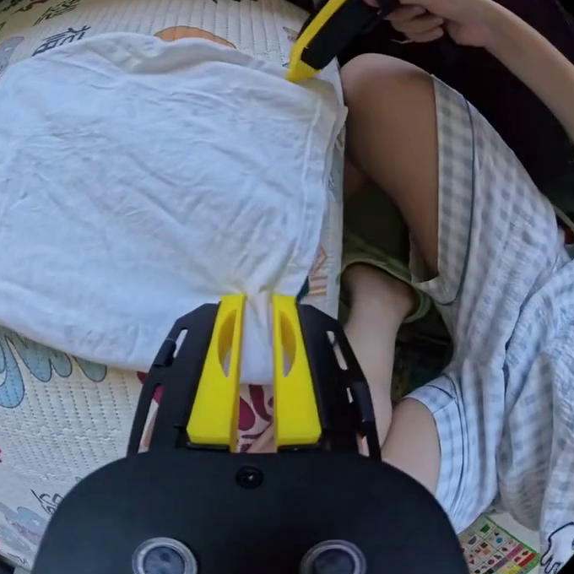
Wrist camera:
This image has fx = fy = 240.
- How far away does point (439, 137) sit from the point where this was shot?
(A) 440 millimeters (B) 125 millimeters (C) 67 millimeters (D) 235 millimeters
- (D)
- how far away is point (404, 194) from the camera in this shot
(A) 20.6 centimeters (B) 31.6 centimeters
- (B)
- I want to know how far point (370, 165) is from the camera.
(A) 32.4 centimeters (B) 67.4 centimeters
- (A)
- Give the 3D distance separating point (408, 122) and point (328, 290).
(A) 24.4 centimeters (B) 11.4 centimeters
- (A)
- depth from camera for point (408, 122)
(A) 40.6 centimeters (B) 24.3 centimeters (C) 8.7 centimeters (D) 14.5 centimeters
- (B)
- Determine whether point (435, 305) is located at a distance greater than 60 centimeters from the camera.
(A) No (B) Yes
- (A)
